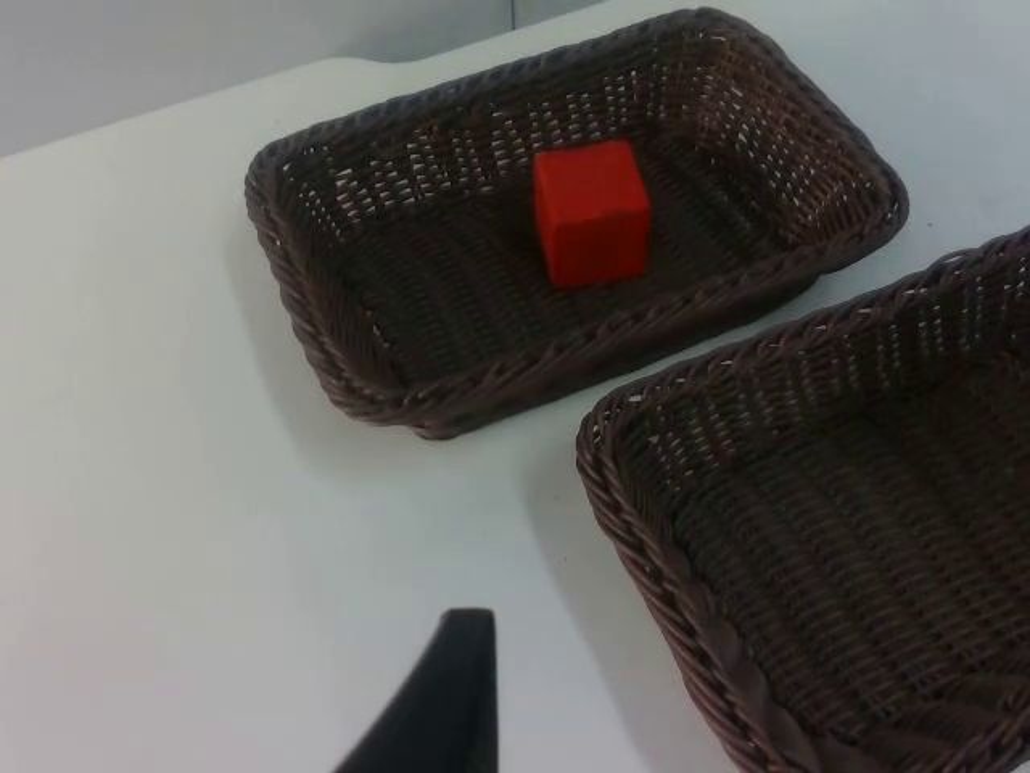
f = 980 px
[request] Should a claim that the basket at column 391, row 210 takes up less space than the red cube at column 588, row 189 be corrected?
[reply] yes
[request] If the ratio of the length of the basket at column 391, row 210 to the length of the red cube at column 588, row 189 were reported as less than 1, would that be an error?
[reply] yes
